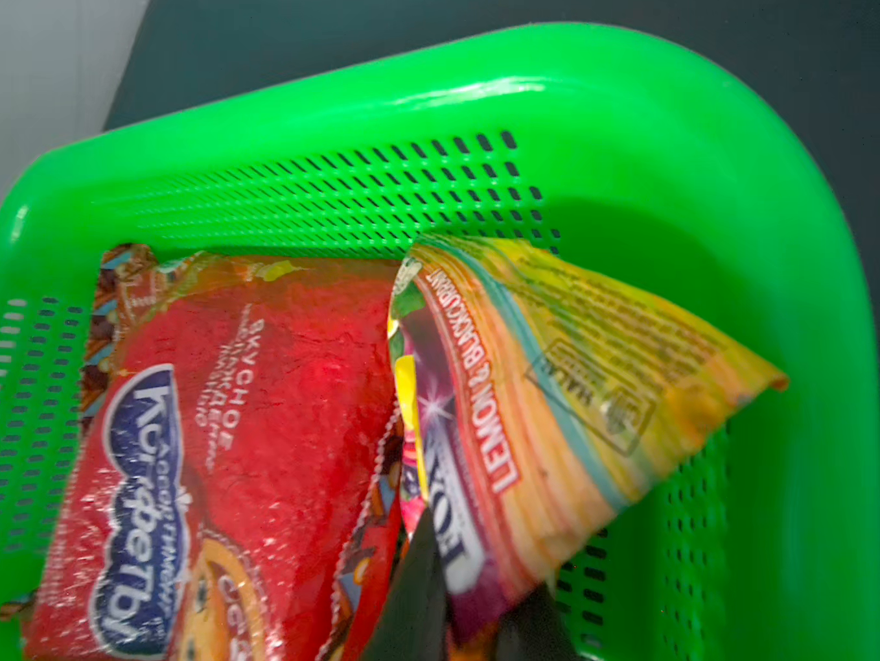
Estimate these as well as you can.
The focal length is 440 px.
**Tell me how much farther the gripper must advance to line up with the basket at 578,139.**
around 5.0 centimeters

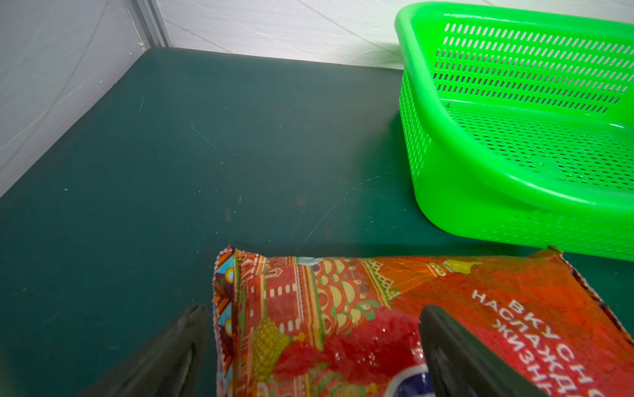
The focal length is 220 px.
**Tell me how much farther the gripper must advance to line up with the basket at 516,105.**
around 25.2 centimeters

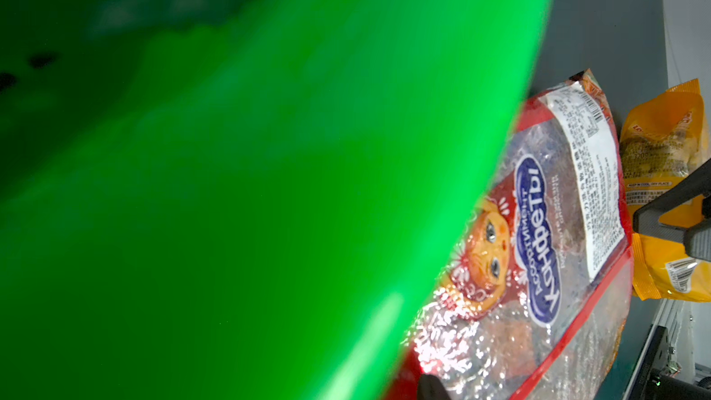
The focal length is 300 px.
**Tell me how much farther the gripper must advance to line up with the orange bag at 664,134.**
around 20.9 centimeters

